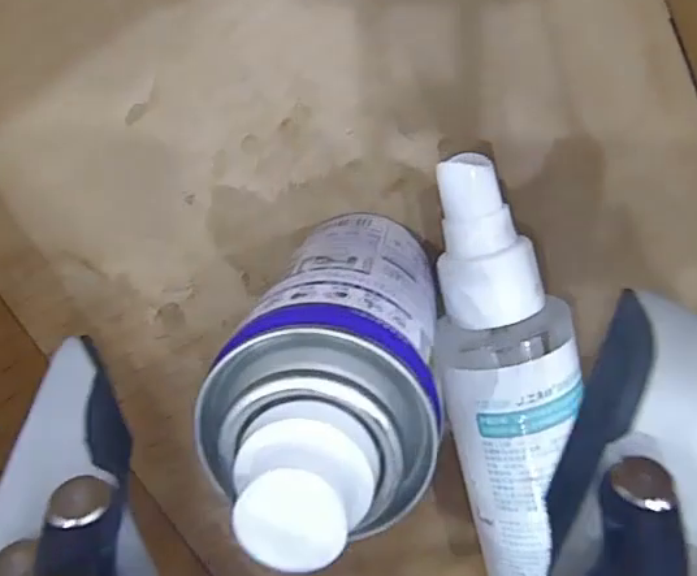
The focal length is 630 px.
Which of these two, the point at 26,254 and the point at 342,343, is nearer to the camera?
the point at 342,343

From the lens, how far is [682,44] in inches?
6.54

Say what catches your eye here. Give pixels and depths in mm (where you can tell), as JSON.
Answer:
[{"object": "clear spray bottle", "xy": [510, 389]}, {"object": "silver spray can", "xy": [324, 389], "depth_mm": 108}]

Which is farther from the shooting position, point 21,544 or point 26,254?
point 26,254

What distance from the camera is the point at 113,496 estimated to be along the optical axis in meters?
0.084

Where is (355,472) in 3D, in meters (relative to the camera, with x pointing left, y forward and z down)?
(-0.001, 0.102, 0.031)

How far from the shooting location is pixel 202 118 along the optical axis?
0.628ft

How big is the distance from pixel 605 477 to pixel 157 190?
0.523 ft

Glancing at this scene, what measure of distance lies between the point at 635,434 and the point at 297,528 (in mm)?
52

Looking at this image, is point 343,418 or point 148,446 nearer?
point 343,418

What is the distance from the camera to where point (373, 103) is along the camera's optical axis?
184mm

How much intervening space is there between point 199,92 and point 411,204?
0.233ft

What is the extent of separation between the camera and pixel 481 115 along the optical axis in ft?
0.594

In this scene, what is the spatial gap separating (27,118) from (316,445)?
0.155 meters

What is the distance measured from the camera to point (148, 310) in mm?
210

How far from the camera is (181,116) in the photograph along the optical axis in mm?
192

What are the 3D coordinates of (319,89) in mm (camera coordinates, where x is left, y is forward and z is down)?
(9, 185, -55)

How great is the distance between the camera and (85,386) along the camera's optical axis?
0.102 m
